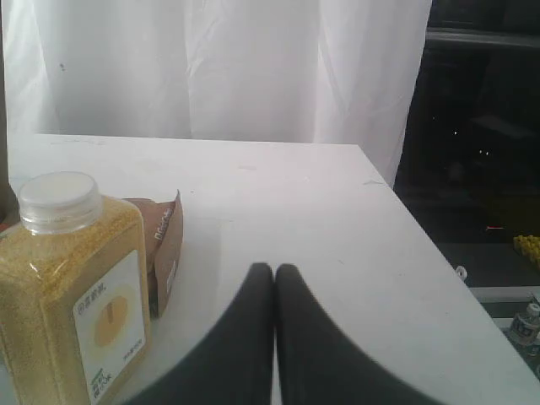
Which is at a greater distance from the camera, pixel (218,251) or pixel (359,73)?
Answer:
Pixel (359,73).
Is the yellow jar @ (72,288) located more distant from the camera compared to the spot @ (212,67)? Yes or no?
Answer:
No.
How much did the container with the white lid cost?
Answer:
I can't tell what it cost, because no price can be seen in the photo.
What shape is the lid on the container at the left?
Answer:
The lid is round, like a short cylinder.
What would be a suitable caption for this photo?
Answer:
A labelled container stands at the left of a mostly empty white table, with pale sheeting behind it.
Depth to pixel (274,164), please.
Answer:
Approximately 65.5 cm.
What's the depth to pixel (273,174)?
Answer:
Approximately 62.2 cm.
